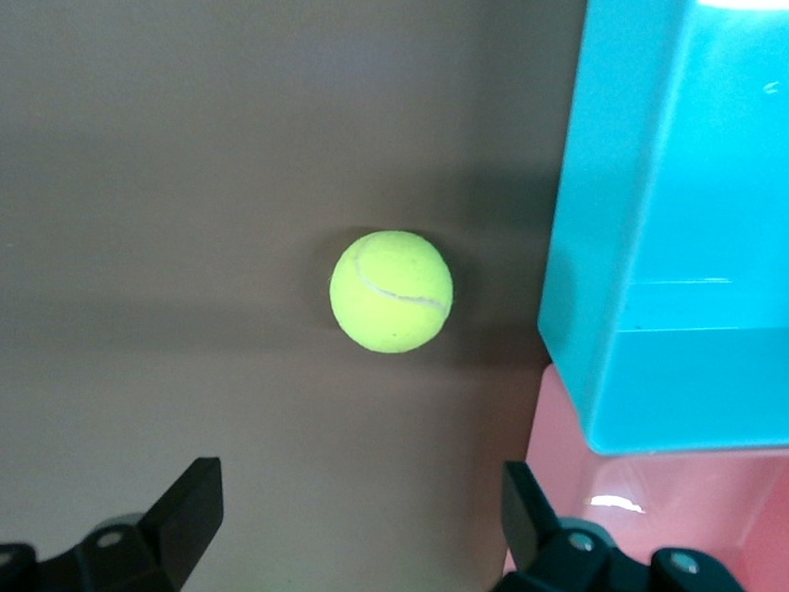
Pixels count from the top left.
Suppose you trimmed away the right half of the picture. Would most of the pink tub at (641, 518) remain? no
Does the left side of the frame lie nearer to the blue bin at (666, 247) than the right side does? no
